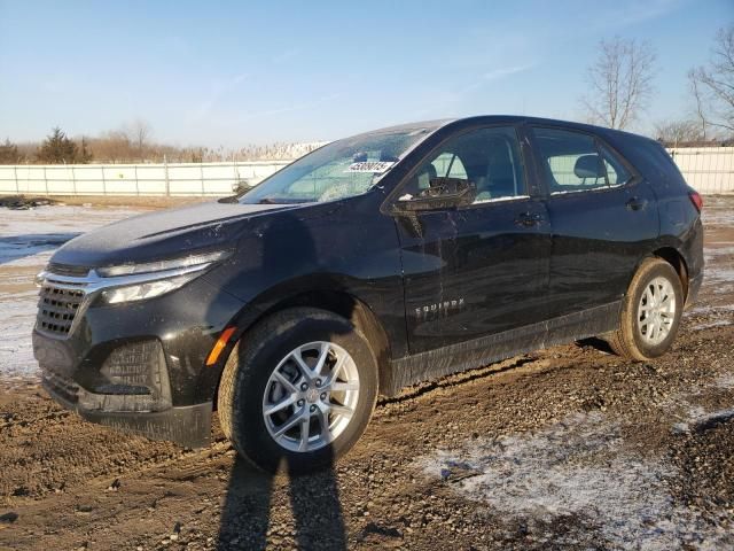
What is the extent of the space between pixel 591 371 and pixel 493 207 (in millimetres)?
1700

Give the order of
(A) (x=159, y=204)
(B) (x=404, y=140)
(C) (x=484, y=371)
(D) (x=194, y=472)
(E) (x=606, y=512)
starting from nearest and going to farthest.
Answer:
(E) (x=606, y=512)
(D) (x=194, y=472)
(B) (x=404, y=140)
(C) (x=484, y=371)
(A) (x=159, y=204)

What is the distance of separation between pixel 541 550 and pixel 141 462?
2102 mm

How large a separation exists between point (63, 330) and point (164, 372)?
22.7 inches

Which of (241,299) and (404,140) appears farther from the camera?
(404,140)

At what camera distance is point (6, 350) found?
4926 millimetres

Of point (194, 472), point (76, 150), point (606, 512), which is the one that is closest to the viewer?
point (606, 512)

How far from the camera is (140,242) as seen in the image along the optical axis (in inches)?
106

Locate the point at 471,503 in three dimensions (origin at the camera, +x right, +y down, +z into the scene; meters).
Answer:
(0.48, 1.04, 2.54)

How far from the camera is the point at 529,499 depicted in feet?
8.37

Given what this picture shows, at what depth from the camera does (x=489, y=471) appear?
2822 mm

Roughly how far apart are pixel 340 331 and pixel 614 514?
1.50 meters

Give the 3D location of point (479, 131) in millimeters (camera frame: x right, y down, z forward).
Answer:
(744, -947, 3654)

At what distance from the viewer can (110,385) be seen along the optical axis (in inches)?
101

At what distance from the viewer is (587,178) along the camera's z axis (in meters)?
4.11

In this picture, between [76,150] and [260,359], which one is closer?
[260,359]

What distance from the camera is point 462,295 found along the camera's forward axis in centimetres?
328

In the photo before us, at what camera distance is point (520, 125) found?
384cm

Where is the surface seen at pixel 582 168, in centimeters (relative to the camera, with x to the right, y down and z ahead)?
(161, -80, 416)

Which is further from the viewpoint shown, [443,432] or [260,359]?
[443,432]

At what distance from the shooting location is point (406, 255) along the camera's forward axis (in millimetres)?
3068

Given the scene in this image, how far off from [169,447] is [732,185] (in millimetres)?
32025

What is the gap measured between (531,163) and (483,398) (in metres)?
1.63
